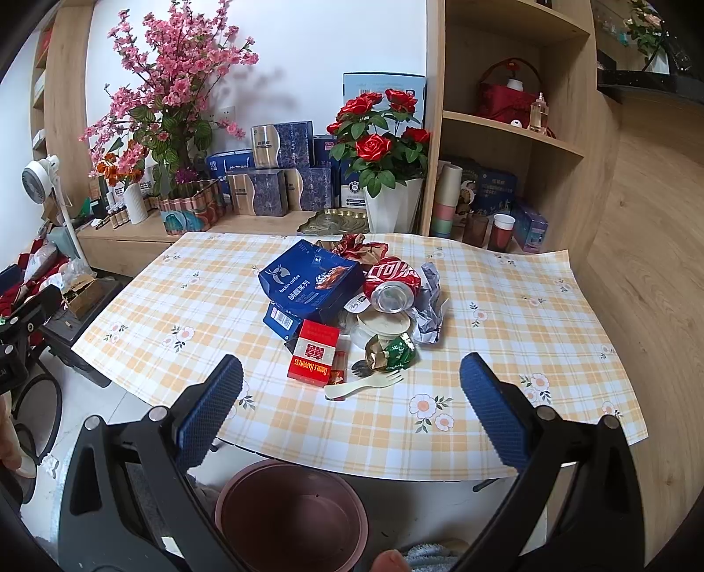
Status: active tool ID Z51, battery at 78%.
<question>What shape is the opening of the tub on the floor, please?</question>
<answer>The opening of the tub is round.</answer>
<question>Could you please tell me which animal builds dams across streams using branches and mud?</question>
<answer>Beavers build dams across streams using branches and mud.</answer>
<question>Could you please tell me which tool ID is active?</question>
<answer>The active tool ID is Z51.</answer>
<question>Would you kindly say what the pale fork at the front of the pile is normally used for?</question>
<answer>It is normally used for picking up and eating food.</answer>
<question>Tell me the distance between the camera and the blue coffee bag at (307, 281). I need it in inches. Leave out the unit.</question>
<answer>18.3</answer>
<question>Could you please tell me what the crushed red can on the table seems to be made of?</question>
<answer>It seems to be made of thin metal, probably aluminium.</answer>
